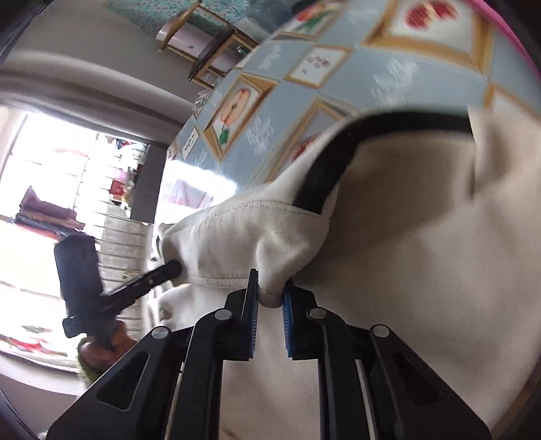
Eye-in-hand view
- What's the additional depth of the pale radiator located at column 124, row 244 compared with the spot at pixel column 307, row 391?
[1] 394 cm
[2] 1493 cm
[3] 202 cm
[4] 767 cm
- [3] 202 cm
- Give the depth of the spot at pixel column 244, row 47 relative to the camera.
[1] 41 cm
[2] 121 cm
[3] 71 cm
[4] 24 cm
- [2] 121 cm
- Need to know the nearer one: the spot at pixel column 209, row 165 or the spot at pixel column 347, row 180.
[1] the spot at pixel column 347, row 180
[2] the spot at pixel column 209, row 165
- [1] the spot at pixel column 347, row 180
- Please report the distance between the lens and the spot at pixel column 128, row 184.
[1] 64 cm
[2] 256 cm
[3] 128 cm
[4] 512 cm
- [3] 128 cm
- How far does the camera sit from the spot at pixel column 274, row 278?
[1] 18 cm
[2] 11 cm
- [2] 11 cm
- How far into the scene is the spot at pixel column 295, row 234, counting from the camera?
[1] 3 cm
[2] 5 cm
[3] 1 cm
[4] 11 cm
- [4] 11 cm
- Estimate the real-world distance between the pale radiator located at column 124, row 244 and the spot at pixel column 347, row 180.
[1] 411 cm
[2] 272 cm
[3] 119 cm
[4] 179 cm
- [2] 272 cm
